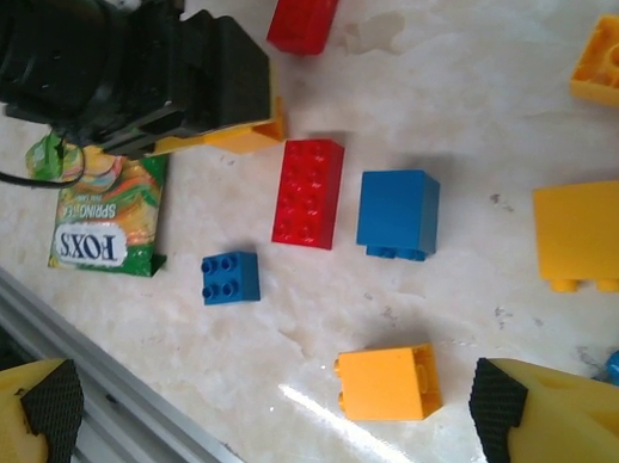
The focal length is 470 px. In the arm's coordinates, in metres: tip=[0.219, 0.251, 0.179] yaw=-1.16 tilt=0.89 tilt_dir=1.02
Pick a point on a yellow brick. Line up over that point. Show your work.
Yellow brick: at (581, 218)
Going straight down, the gripper lands at: (475, 343)
Offset right in the image: about 0.052 m
Offset up in the image: about 0.051 m
Image right, in the arm's axes = (cos(yaw), sin(yaw)) = (cos(-1.16), sin(-1.16)) = (0.399, -0.917)
Image up, in the arm's axes = (-sin(yaw), cos(yaw)) = (0.917, 0.399)
Move = offset right * image right + offset up * image up = 0.052 * (0.399, -0.917) + 0.051 * (0.917, 0.399) = (0.068, -0.027) m
Goal = tip + move = (0.219, 0.251) + (0.068, -0.027) = (0.287, 0.224) m
Length of the move = sqrt(0.068^2 + (-0.027)^2) = 0.073 m
Lined up to begin with (within 0.02 m)? 0.073 >= 0.02, so no
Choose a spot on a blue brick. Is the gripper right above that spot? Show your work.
Blue brick: at (398, 199)
Going straight down, the gripper lands at: (475, 343)
Offset right in the image: about -0.022 m
Offset up in the image: about 0.069 m
Image right, in the arm's axes = (cos(yaw), sin(yaw)) = (cos(-1.16), sin(-1.16)) = (0.399, -0.917)
Image up, in the arm's axes = (-sin(yaw), cos(yaw)) = (0.917, 0.399)
Move = offset right * image right + offset up * image up = -0.022 * (0.399, -0.917) + 0.069 * (0.917, 0.399) = (0.054, 0.048) m
Goal = tip + move = (0.219, 0.251) + (0.054, 0.048) = (0.273, 0.299) m
Length of the move = sqrt(0.054^2 + 0.048^2) = 0.072 m
Lined up (within 0.02 m)? 0.072 >= 0.02, so no
